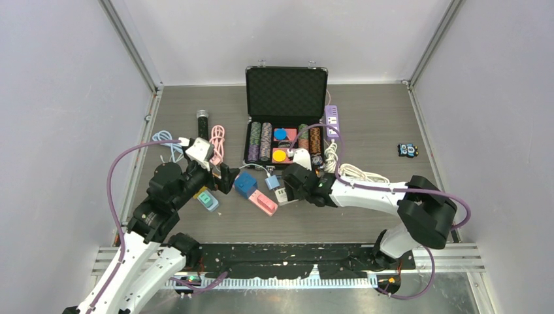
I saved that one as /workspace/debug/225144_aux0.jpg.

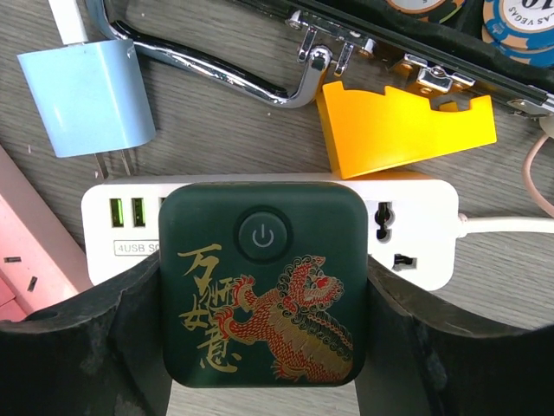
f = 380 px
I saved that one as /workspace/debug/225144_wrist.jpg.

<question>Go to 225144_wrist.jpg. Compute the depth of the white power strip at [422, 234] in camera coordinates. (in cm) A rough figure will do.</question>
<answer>roughly 15 centimeters</answer>
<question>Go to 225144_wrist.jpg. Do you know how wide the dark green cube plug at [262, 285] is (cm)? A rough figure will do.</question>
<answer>roughly 6 centimeters</answer>
